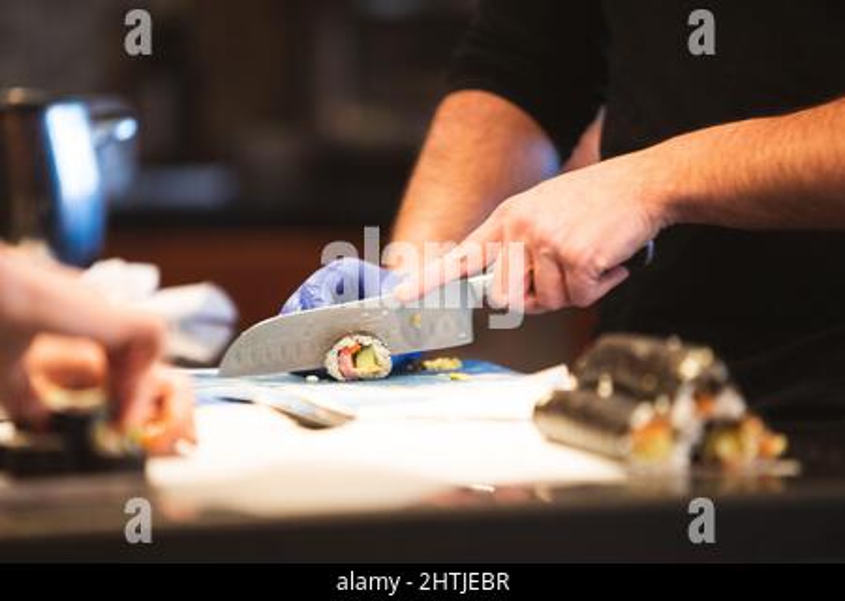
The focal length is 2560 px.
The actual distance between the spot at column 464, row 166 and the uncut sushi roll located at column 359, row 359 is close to 0.50 meters.
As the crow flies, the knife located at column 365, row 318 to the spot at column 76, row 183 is 0.26 meters.
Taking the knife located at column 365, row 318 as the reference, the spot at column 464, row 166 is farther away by 0.47 meters.
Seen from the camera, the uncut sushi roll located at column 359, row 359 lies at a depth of 1.79 meters.
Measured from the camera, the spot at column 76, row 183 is 1.89 meters away.
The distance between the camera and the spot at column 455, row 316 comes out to 1.82 meters.
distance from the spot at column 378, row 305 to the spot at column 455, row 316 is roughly 0.06 meters
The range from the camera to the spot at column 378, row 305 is 1.78 meters.
